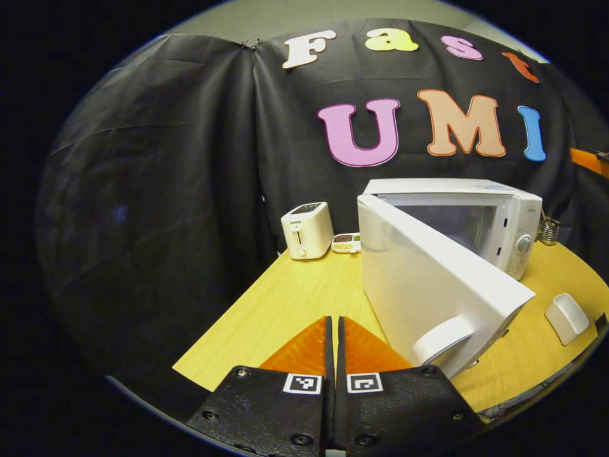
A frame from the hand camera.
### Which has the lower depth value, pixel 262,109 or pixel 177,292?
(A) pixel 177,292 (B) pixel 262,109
A

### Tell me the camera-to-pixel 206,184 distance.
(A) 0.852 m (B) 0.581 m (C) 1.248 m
B

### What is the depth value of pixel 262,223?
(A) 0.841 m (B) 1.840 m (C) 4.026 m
A

